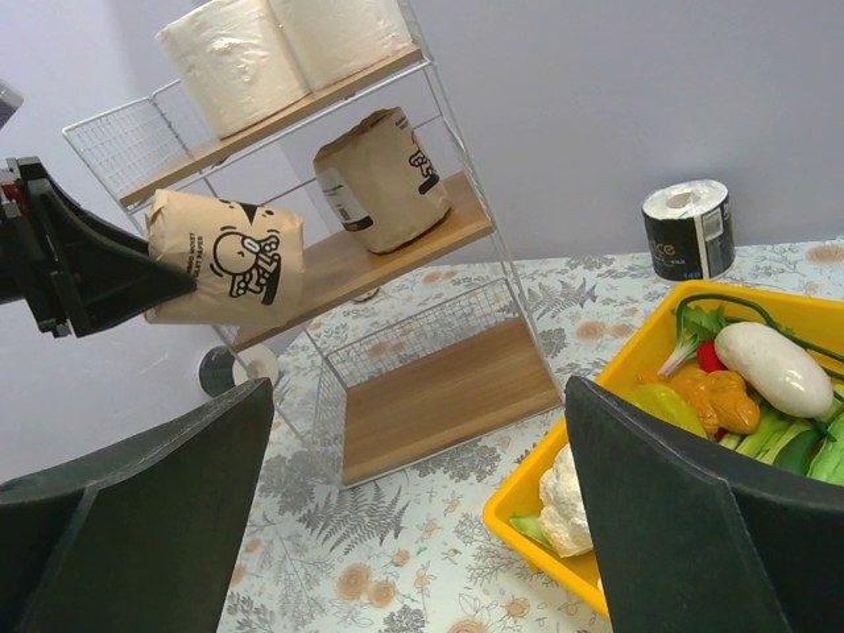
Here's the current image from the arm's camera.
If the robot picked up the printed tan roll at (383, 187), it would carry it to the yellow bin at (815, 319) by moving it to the right in the frame.
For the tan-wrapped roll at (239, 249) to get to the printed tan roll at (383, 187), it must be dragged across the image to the right.
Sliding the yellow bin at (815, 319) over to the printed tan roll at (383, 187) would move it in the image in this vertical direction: up.
